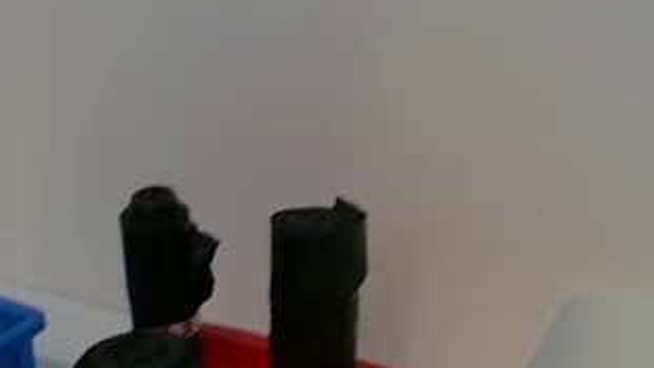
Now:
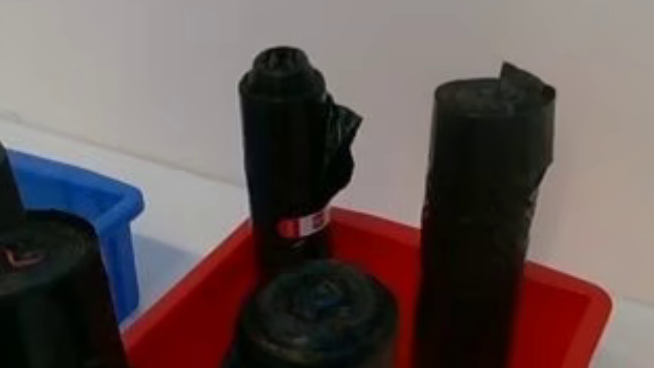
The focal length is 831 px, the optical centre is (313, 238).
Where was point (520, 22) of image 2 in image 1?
[362, 169]
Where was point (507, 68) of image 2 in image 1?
[339, 201]
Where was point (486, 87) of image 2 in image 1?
[314, 213]
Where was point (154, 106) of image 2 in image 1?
[67, 247]
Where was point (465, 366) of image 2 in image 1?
out of view
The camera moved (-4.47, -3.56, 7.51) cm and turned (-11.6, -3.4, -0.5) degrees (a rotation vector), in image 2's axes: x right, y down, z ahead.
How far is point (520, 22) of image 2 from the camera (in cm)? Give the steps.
Same point in image 1: (362, 169)
Lens distortion: small
With the camera's turn undone = (362, 169) rotated by (11.6, 3.4, 0.5) degrees = (416, -6)
Parallax in x = 416 - 520 = -104 px
Pixels from centre = 416 - 313 = 103 px
Depth = (focal length * move right - pixels from centre * move ahead) / parallax = (831 * (-4.47) - 103 * 7.51) / (-104) = (-3714.57 - 773.53) / (-104) = -4488.1 / (-104) = 43.2 cm
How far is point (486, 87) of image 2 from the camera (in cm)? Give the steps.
Same point in image 1: (314, 213)
Lens distortion: small
With the camera's turn undone = (314, 213) rotated by (11.6, 3.4, 0.5) degrees = (365, 41)
Parallax in x = 365 - 486 = -121 px
Pixels from centre = 365 - 313 = 52 px
Depth = (focal length * move right - pixels from centre * move ahead) / parallax = (831 * (-4.47) - 52 * 7.51) / (-121) = (-3714.57 - 390.52) / (-121) = -4105.09 / (-121) = 33.9 cm
